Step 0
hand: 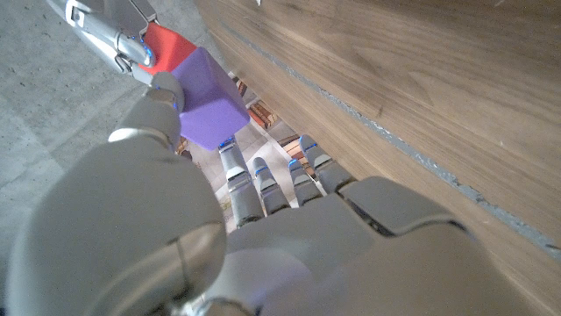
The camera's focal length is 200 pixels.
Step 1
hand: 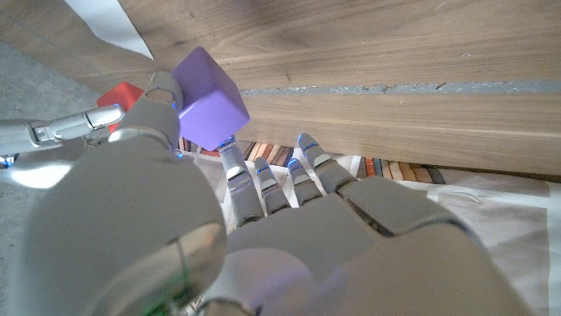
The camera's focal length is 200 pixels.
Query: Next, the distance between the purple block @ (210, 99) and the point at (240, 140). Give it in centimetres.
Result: Estimated: 59.0 cm.
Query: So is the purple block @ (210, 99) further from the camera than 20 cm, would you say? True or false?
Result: false
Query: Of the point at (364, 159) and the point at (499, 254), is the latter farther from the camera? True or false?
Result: false
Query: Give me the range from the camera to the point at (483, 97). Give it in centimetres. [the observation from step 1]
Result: 23.3 cm, roughly.
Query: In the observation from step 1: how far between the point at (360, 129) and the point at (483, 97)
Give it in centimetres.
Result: Roughly 17.0 cm.
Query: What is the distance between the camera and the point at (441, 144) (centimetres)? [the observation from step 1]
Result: The depth is 34.8 cm.
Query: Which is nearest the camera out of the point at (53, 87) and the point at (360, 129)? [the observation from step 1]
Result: Going with the point at (360, 129).
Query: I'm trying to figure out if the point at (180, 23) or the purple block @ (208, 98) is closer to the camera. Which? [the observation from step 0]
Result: Pretty sure it's the purple block @ (208, 98).
